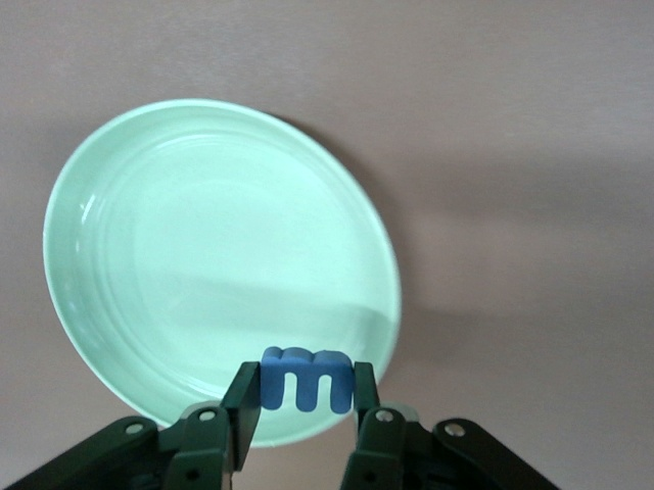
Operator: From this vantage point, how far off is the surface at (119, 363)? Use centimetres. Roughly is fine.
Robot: 25 centimetres.
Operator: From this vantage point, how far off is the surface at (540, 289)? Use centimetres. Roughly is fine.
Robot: 21 centimetres.
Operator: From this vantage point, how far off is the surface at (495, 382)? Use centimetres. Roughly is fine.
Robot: 23 centimetres.
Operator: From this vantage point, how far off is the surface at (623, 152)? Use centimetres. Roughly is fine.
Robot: 19 centimetres.
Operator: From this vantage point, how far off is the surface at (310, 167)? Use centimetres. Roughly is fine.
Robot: 20 centimetres.
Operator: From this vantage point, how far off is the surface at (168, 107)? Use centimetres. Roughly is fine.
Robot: 18 centimetres.
